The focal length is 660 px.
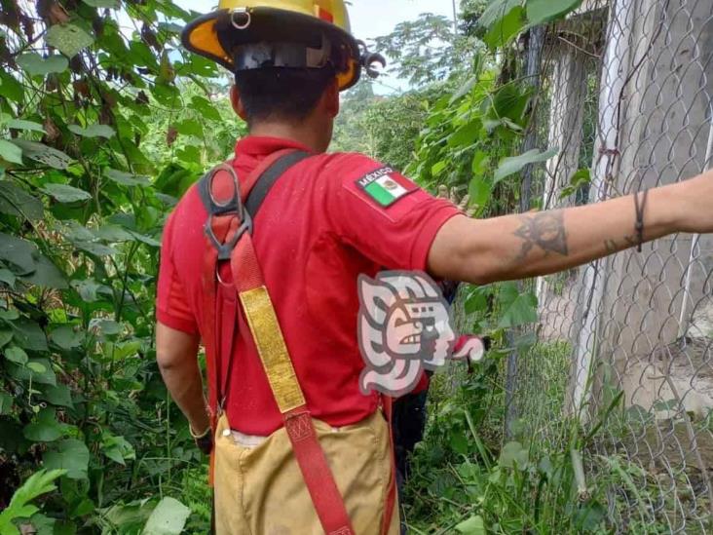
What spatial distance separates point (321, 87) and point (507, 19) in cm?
83

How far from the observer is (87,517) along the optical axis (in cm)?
230

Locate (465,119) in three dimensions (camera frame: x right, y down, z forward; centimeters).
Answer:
(47, -64, 283)

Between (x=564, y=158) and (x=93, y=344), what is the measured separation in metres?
1.81

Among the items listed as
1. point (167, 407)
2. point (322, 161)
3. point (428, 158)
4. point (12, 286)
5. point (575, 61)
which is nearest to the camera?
point (322, 161)

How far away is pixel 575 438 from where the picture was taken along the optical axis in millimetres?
1794

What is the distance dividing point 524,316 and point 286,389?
1060 mm

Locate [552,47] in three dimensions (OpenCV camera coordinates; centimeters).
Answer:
(66, -74, 219)

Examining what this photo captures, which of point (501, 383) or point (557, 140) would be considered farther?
point (501, 383)

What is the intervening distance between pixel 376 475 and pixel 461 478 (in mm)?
1399

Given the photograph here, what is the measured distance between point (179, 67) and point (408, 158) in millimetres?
9871

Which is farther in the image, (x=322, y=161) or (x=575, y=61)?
(x=575, y=61)

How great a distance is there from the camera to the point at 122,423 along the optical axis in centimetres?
284

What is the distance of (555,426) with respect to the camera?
208 cm

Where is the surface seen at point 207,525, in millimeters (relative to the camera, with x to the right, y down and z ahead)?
(-560, 973, 2475)

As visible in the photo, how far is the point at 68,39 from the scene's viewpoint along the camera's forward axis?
1.93 meters

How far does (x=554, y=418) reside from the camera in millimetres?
2166

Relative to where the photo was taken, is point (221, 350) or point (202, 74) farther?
point (202, 74)

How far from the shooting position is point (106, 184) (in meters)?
2.66

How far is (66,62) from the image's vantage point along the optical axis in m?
1.92

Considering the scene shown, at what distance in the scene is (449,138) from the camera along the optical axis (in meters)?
2.83

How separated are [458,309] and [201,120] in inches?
61.1

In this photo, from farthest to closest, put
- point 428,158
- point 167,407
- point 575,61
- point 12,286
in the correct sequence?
point 428,158, point 167,407, point 575,61, point 12,286
